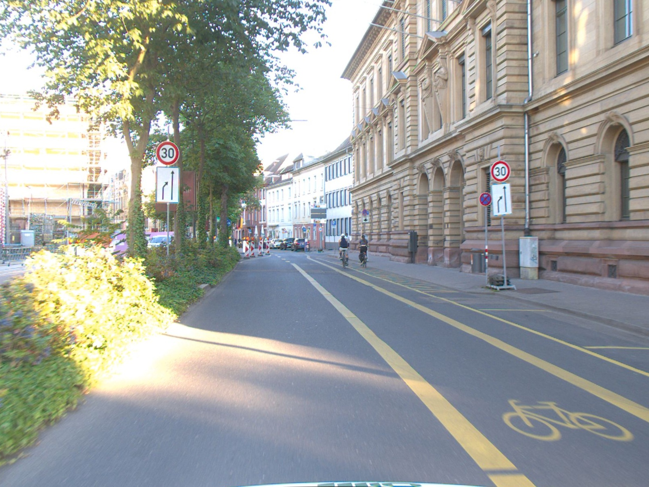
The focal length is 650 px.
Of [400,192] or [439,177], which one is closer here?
[439,177]

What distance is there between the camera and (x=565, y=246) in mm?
20089

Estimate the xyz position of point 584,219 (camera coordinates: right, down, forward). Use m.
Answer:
(7.77, -0.68, 19.41)

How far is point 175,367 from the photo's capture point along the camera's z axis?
781cm

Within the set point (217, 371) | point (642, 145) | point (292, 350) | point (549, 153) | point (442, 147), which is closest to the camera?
point (217, 371)

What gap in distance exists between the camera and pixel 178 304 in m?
11.9

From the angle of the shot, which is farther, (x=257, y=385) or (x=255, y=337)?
(x=255, y=337)

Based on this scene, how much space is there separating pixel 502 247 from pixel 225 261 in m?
12.0

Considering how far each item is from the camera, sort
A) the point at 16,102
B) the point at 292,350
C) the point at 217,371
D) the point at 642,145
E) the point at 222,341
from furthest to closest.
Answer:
the point at 16,102 > the point at 642,145 > the point at 222,341 > the point at 292,350 > the point at 217,371

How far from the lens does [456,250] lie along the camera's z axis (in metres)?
30.1

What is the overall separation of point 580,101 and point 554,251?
4.62 metres

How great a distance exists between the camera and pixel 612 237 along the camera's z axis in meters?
18.3

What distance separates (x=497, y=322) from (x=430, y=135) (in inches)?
853

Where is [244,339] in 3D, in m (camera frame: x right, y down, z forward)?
(-1.18, 1.35, 9.63)

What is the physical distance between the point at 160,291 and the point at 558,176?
14723 mm

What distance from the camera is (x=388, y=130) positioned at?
46842mm

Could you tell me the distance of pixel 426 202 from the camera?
3568 centimetres

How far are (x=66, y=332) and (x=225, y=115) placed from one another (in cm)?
1862

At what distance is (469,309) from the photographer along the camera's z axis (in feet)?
46.0

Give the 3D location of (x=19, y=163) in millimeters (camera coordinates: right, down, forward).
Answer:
(-36840, -9233, 79703)

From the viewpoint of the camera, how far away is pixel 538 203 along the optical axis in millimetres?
22351

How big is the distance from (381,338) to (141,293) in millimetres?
3853

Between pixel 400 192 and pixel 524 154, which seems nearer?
pixel 524 154
